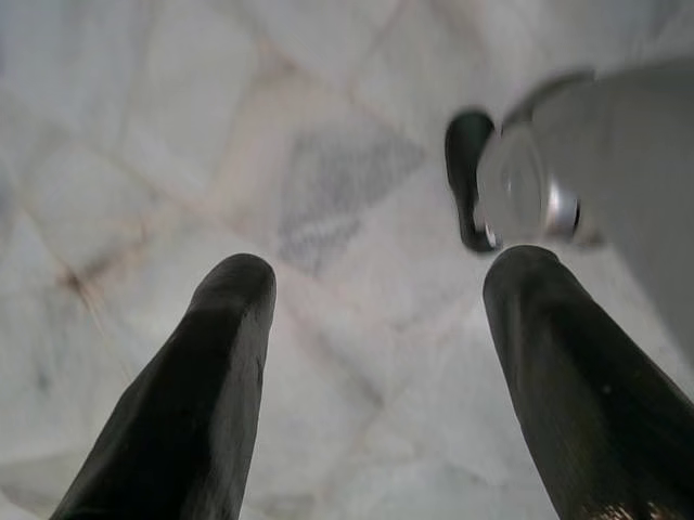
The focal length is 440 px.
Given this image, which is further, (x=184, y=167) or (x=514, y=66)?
(x=184, y=167)

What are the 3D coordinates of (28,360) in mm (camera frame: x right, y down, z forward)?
(-551, 161, 732)

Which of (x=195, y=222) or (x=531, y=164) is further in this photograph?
(x=195, y=222)

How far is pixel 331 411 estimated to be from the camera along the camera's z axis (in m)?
0.692

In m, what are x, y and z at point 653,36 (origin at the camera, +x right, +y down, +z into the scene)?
(0.348, -0.267, 0.505)

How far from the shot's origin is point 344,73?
53.9 centimetres

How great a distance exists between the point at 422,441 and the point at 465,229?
1.164 feet

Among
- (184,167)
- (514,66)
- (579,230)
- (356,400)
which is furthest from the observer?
(356,400)

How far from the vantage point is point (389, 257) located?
1.998 feet

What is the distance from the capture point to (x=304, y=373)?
675 mm

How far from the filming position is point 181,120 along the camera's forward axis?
575 mm

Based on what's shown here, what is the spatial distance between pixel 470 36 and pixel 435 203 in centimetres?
20.4

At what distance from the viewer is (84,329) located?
69.7 cm

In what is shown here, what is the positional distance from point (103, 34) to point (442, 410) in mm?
708

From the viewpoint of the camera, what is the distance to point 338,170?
1.887ft

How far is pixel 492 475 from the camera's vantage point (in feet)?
2.312

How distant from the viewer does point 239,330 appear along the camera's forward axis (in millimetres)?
73

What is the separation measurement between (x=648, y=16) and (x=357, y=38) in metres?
0.334

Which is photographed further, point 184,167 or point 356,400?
point 356,400

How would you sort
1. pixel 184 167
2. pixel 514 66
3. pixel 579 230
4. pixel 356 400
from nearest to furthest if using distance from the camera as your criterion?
pixel 579 230 → pixel 514 66 → pixel 184 167 → pixel 356 400

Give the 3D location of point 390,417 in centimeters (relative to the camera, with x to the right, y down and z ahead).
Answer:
(6.0, 24.0, 68.7)

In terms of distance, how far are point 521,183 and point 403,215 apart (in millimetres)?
294

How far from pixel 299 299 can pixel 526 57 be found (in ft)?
1.409
